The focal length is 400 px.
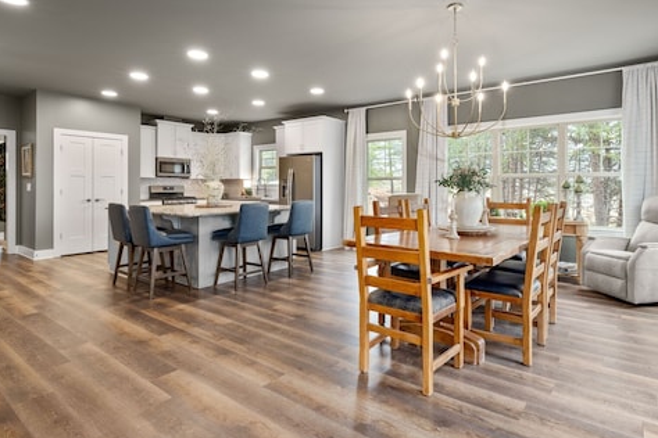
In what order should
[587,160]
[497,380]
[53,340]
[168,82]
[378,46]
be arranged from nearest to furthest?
[497,380] < [53,340] < [378,46] < [587,160] < [168,82]

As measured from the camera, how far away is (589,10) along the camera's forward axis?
284cm

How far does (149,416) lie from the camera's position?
206 centimetres

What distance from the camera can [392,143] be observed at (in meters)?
6.43

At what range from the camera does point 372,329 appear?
7.64 ft

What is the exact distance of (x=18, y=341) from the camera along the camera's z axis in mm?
3098

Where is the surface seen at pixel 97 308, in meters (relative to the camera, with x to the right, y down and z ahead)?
(-2.03, 0.78, 3.86)

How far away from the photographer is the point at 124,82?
18.3 feet

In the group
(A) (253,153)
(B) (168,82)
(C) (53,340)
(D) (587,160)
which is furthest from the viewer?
(A) (253,153)

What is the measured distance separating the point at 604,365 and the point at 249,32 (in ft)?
12.3

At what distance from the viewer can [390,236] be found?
3135mm

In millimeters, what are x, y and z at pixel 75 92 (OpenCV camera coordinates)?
(-3719, -1907, 6254)

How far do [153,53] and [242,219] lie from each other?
1.98 m

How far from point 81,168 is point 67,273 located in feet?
6.94

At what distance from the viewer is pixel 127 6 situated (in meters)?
3.16

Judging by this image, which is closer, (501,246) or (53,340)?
(501,246)

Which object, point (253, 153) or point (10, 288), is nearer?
point (10, 288)

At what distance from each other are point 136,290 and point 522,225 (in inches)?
156

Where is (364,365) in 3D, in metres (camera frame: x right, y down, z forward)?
(0.22, 0.86, 2.40)

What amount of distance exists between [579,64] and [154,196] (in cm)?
744

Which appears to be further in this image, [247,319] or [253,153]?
[253,153]

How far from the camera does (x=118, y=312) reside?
374 centimetres

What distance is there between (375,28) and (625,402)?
319cm
